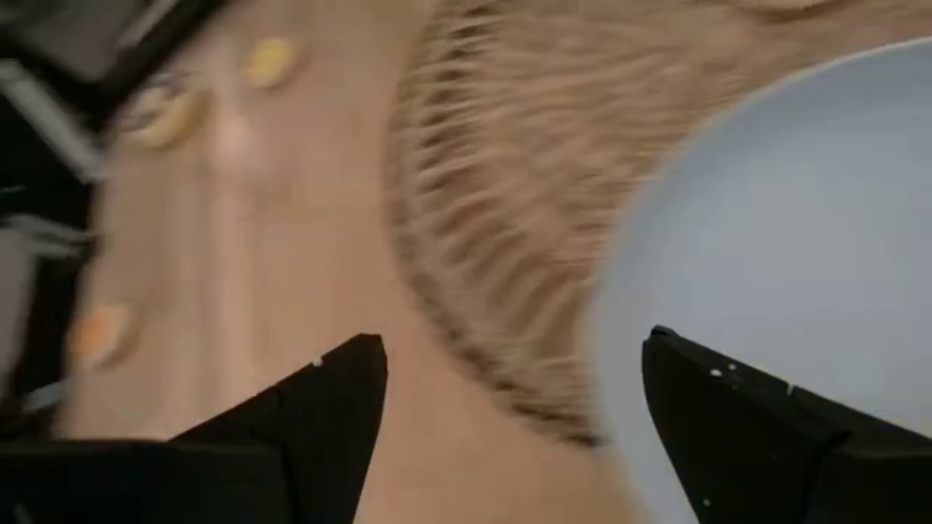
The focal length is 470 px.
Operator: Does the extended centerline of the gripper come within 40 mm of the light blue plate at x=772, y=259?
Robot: No
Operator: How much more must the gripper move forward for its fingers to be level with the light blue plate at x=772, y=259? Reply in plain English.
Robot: It's 53 mm.
